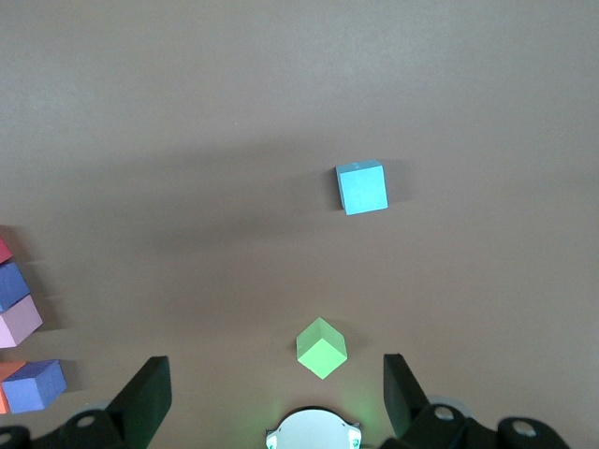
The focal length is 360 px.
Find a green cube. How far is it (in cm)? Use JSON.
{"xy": [321, 343], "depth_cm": 58.1}
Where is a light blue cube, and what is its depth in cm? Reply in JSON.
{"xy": [360, 180], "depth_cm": 48.9}
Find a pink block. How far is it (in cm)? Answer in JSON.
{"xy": [21, 318], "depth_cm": 59.7}
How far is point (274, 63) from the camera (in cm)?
49.4
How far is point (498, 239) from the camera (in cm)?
58.1
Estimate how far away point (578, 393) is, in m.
0.69
